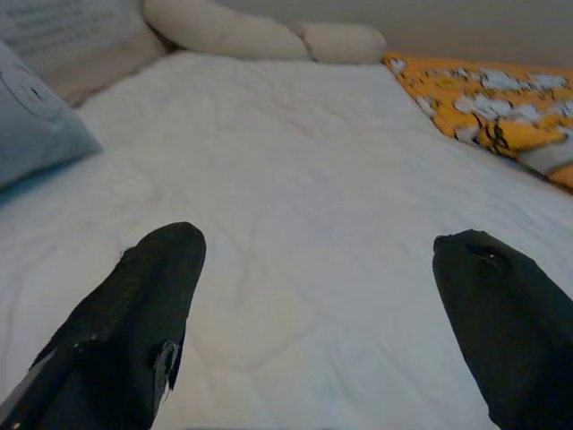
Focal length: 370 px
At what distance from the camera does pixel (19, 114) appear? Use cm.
43.6 cm

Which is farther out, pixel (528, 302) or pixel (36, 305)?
pixel (36, 305)

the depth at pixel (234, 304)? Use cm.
34.9 cm

